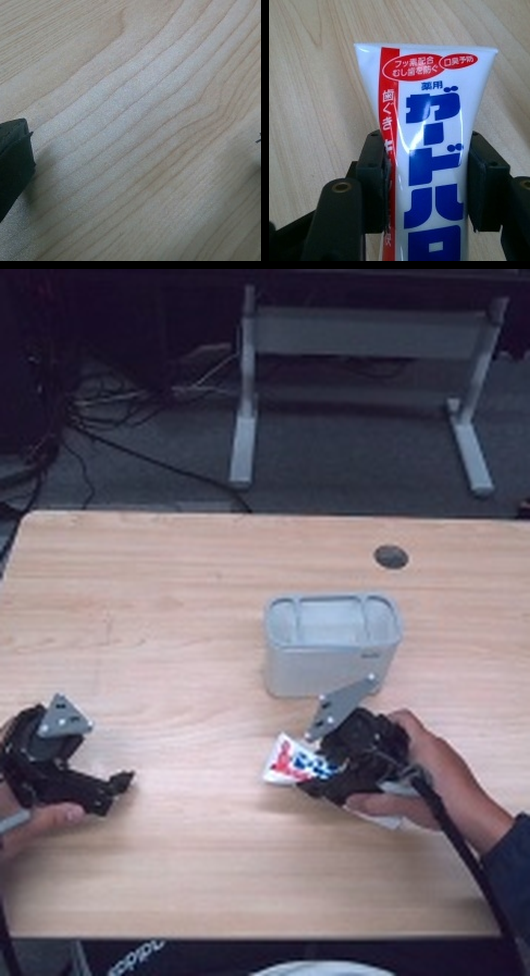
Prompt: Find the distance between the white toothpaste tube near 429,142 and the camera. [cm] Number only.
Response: 7.9

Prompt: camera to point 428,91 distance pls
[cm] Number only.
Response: 7.7

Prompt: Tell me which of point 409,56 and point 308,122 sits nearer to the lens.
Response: point 409,56

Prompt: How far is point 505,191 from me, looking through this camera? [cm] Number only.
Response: 7.1

